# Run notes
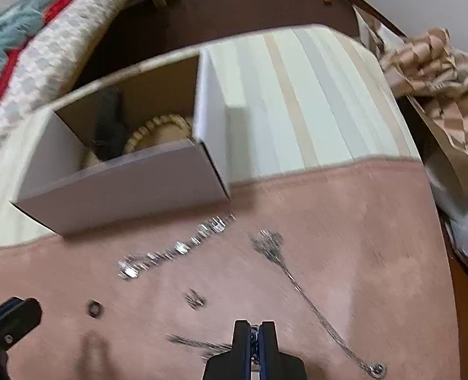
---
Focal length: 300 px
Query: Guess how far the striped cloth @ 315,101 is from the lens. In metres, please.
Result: The striped cloth @ 315,101 is at a depth of 0.281 m.
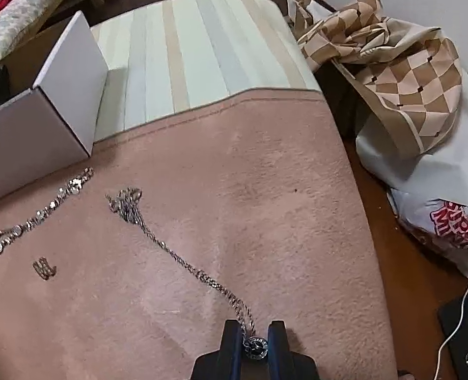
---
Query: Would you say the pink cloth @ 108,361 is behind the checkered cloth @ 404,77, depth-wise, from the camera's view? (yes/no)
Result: no
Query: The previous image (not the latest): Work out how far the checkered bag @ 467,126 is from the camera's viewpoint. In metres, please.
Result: The z-distance from the camera to the checkered bag @ 467,126 is 0.506 m.
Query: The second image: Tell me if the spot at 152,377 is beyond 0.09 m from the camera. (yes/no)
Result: yes
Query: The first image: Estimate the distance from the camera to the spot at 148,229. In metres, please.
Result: The scene depth at the spot at 148,229 is 0.243 m.
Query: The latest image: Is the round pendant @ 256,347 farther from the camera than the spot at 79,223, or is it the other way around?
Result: Given the round pendant @ 256,347 and the spot at 79,223, the farther one from the lens is the spot at 79,223.
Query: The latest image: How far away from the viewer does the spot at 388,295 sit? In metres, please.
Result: The spot at 388,295 is at a depth of 0.516 m.
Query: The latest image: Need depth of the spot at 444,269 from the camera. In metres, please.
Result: From where the picture was taken, the spot at 444,269 is about 0.520 m away.
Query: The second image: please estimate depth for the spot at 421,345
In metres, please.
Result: The spot at 421,345 sits 0.449 m from the camera.
